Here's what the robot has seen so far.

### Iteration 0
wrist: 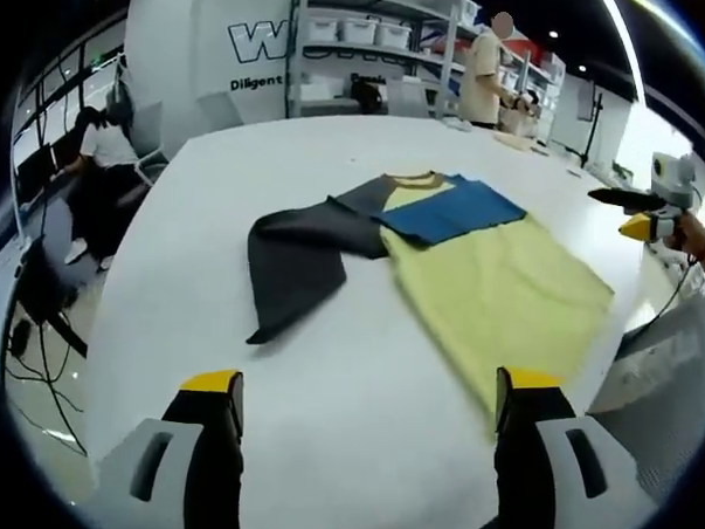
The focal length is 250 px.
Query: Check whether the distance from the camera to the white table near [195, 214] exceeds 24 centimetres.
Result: Yes
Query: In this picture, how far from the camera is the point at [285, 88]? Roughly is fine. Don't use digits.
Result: One hundred ninety-seven centimetres
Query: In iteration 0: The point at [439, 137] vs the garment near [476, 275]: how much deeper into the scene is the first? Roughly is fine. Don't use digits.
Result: Fifty-three centimetres

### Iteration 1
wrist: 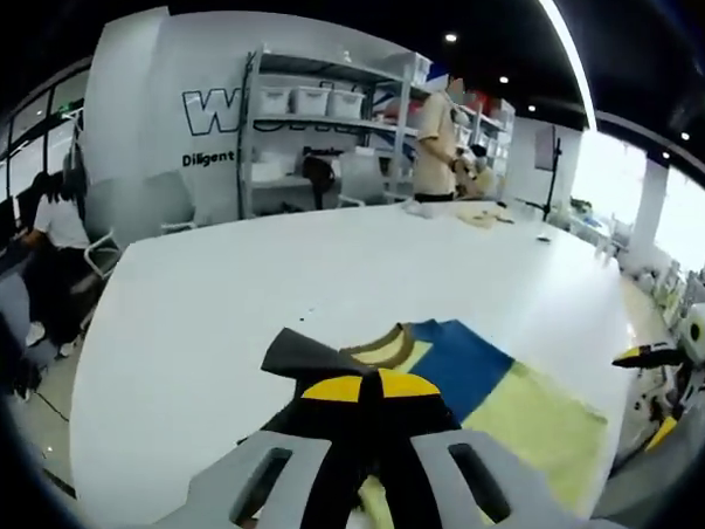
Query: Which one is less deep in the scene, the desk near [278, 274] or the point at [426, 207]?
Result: The desk near [278, 274]
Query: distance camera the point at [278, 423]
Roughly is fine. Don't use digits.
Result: Seven centimetres
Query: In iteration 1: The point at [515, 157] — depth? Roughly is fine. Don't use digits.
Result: Four hundred fifteen centimetres
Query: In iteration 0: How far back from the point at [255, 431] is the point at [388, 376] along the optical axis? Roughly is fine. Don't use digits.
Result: Four centimetres

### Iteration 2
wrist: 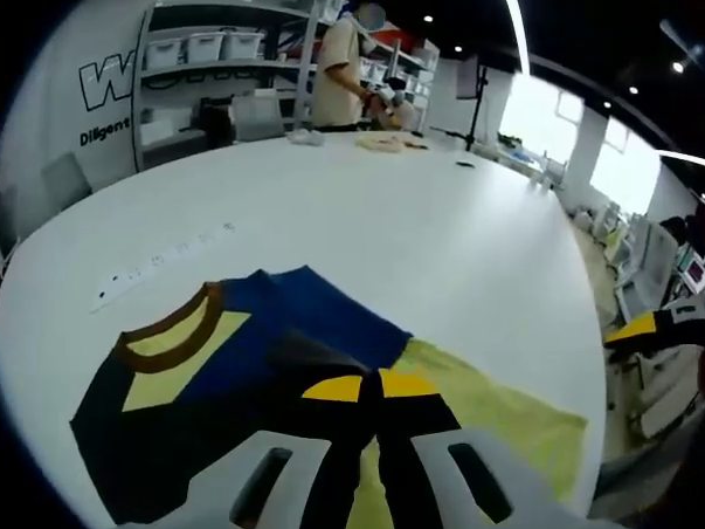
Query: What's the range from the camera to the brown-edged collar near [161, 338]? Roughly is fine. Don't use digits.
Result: Eighteen centimetres
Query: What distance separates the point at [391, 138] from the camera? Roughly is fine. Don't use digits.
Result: One hundred twelve centimetres
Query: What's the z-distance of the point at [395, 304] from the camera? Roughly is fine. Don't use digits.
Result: Twenty-seven centimetres
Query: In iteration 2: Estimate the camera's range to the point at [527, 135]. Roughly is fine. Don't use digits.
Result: Three hundred forty-eight centimetres
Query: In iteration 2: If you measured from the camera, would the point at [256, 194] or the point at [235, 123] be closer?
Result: The point at [256, 194]
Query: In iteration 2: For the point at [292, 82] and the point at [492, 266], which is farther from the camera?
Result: The point at [292, 82]
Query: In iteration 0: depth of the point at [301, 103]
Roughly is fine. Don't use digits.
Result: One hundred sixty-eight centimetres
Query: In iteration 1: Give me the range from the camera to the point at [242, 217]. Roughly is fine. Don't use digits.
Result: Two hundred thirty-four centimetres
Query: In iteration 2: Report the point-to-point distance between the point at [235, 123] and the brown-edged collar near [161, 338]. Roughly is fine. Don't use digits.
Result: One hundred seventy-eight centimetres
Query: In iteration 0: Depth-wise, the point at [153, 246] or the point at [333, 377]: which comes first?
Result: The point at [333, 377]
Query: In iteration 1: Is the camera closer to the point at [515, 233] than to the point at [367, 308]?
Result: No
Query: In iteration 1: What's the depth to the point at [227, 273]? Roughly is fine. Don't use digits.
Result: Fifty-four centimetres
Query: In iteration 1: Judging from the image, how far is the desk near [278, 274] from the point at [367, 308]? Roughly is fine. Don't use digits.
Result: Twenty-three centimetres
